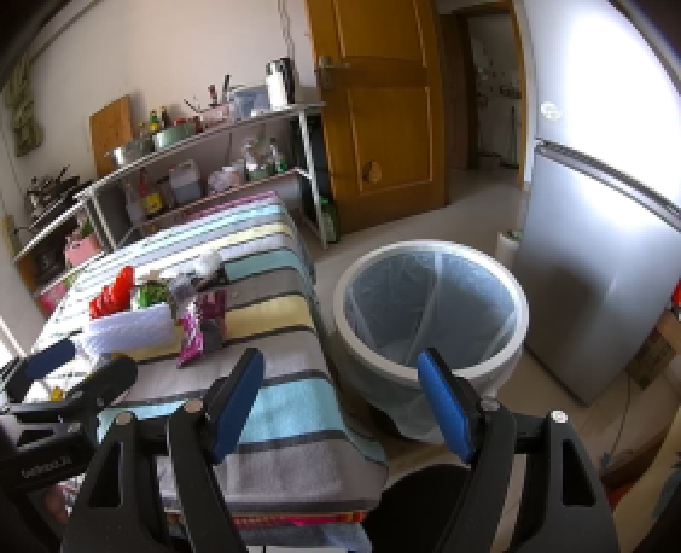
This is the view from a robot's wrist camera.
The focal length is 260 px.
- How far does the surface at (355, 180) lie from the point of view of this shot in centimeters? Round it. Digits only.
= 129
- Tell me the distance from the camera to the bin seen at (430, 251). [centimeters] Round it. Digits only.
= 38
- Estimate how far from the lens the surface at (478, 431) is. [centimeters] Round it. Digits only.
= 6
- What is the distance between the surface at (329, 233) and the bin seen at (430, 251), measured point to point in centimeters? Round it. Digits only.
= 99
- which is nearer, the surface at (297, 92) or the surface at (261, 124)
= surface at (297, 92)
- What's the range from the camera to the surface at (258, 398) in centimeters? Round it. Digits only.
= 17
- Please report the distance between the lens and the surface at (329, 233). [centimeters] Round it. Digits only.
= 133
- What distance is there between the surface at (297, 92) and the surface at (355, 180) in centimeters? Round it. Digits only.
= 56
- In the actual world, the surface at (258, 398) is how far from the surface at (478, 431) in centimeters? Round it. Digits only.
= 16
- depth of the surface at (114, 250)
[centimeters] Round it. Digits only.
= 86
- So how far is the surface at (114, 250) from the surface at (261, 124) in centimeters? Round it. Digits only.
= 92
